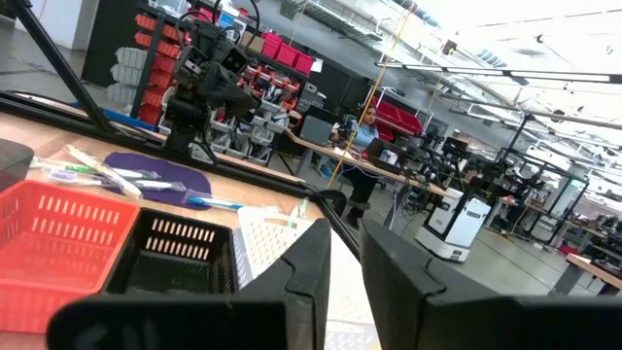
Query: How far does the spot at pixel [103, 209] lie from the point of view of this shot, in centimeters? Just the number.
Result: 35.5
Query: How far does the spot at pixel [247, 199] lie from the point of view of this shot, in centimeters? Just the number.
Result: 66.3
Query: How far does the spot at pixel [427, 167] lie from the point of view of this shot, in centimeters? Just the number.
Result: 327.6
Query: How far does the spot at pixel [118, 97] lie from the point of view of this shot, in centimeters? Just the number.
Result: 251.0
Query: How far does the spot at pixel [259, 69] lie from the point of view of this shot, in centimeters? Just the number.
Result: 223.8
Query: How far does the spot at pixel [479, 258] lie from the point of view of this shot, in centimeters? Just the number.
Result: 406.1
